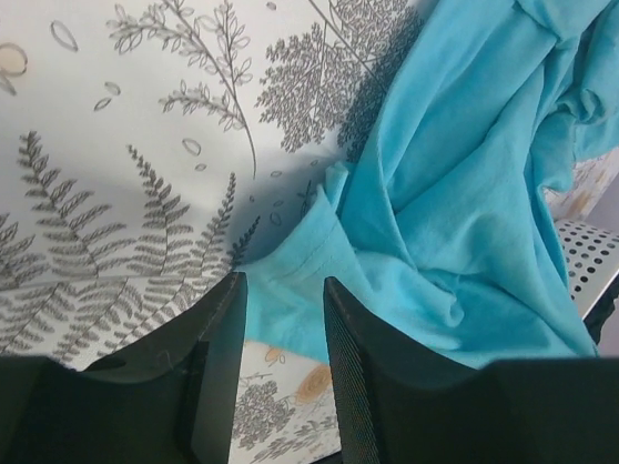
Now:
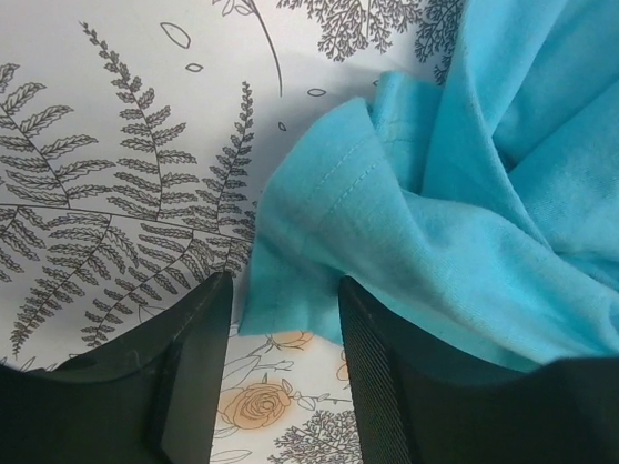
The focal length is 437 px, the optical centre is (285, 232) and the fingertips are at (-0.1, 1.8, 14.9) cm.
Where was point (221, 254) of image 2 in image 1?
[201, 291]
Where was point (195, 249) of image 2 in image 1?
[184, 290]
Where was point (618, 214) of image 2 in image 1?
[452, 249]
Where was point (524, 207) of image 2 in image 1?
[405, 248]
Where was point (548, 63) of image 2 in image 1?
[413, 149]
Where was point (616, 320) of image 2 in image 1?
[448, 309]
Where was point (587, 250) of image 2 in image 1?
[434, 268]
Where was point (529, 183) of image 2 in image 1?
[406, 231]
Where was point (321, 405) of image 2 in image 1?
[252, 382]
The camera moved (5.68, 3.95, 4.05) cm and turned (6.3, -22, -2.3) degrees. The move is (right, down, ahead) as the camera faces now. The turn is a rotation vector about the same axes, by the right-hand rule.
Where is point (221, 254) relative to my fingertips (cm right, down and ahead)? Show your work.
Same point in image 1: (201, 291)
Lens distortion: small
With the camera's turn undone = (201, 291) rotated by (-6.3, 22, 2.3) degrees = (368, 341)
Shift in x = 368 - 221 = 147 px
Pixels from centre = 368 - 285 = 83 px
Depth = (focal length * move right - pixels from centre * move ahead) / shift = (437 * 5.68 - 83 * 4.05) / 147 = (2482.16 - 336.15) / 147 = 2146.01 / 147 = 14.6 cm
Right of the camera = (x - centre x) * depth / focal length = (221 - 285) * 14.6 / 437 = -2.1 cm
Down from the camera = (y - centre y) * depth / focal length = (254 - 232) * 14.6 / 437 = 0.7 cm
From the fingertips = (right, down, depth) - fingertips = (-2.1, 0.7, 14.6) - (-0.1, 1.8, 14.9) = (-2.0, -1.1, -0.3) cm
Between the fingers? maybe
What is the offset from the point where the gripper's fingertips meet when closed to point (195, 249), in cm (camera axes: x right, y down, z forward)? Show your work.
Same point in image 1: (184, 290)
Lens distortion: small
With the camera's turn undone = (184, 290) rotated by (-6.3, 22, 2.3) degrees = (351, 338)
Shift in x = 351 - 195 = 156 px
Pixels from centre = 351 - 285 = 66 px
Depth = (focal length * move right - pixels from centre * move ahead) / shift = (437 * 5.68 - 66 * 4.05) / 156 = (2482.16 - 267.3) / 156 = 2214.86 / 156 = 14.2 cm
Right of the camera = (x - centre x) * depth / focal length = (195 - 285) * 14.2 / 437 = -2.9 cm
Down from the camera = (y - centre y) * depth / focal length = (249 - 232) * 14.2 / 437 = 0.6 cm
From the fingertips = (right, down, depth) - fingertips = (-2.9, 0.6, 14.2) - (-0.1, 1.8, 14.9) = (-2.8, -1.2, -0.7) cm
Between the fingers? maybe
